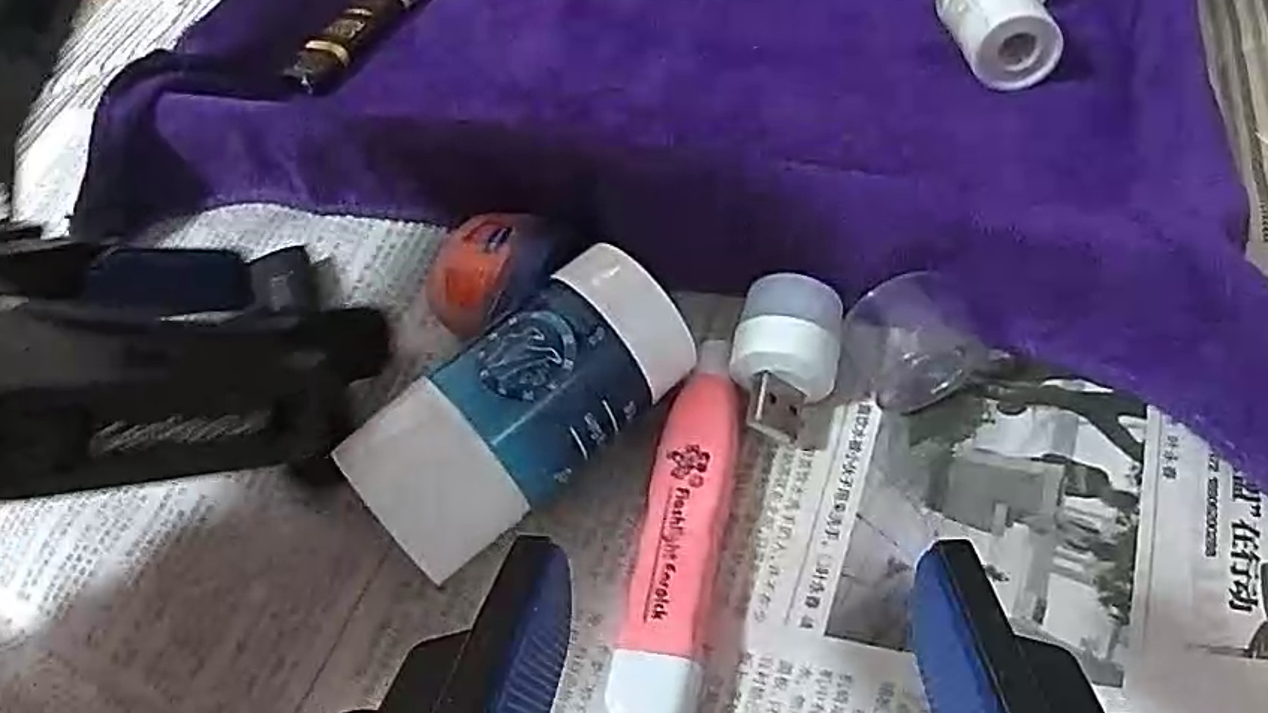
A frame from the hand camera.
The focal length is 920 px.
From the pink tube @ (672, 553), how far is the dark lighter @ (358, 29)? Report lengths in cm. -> Straight line: 24.0 cm.
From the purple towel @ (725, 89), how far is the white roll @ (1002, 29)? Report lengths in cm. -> Straight line: 8.5 cm.
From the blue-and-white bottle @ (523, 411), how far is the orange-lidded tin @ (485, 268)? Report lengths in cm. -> Straight line: 5.4 cm.
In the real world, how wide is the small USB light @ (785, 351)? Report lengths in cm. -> I'd put it at 2.3 cm.
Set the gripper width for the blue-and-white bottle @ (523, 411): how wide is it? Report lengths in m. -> Looks like 0.034 m.
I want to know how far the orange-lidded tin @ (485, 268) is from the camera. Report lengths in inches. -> About 8.5 in from the camera.
